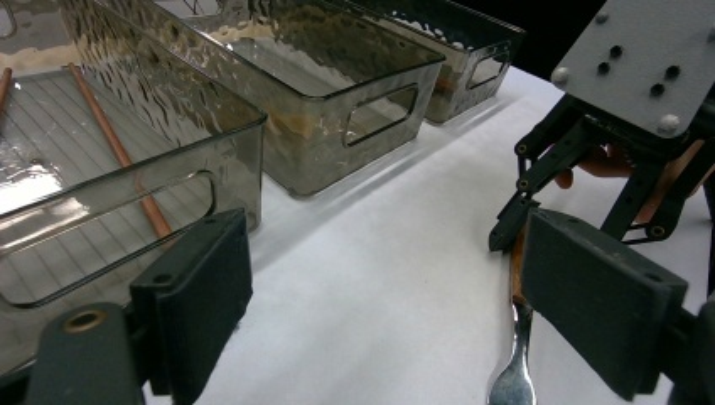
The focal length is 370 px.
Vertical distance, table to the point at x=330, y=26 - 2 in
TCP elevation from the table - 4 in
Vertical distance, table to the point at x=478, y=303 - 0 in
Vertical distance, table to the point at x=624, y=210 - 3 in
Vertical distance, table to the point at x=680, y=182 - 3 in
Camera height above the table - 7 in
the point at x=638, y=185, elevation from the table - 3 in
